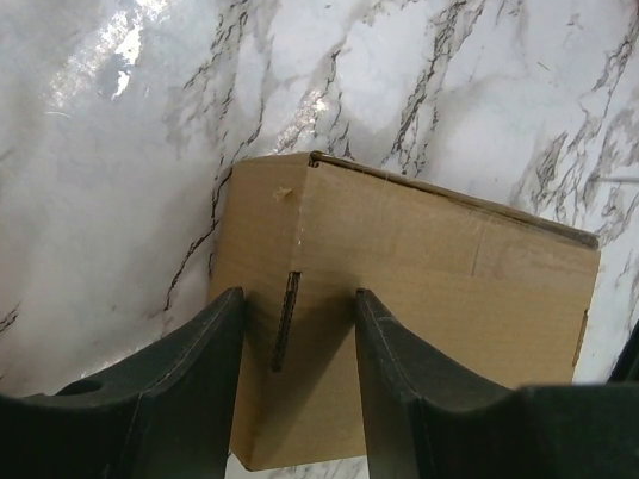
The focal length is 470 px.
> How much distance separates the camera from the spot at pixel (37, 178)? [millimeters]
140 millimeters
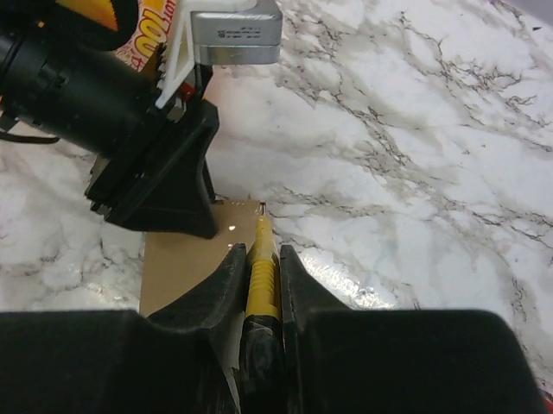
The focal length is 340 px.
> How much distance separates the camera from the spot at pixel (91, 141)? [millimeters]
186 millimeters
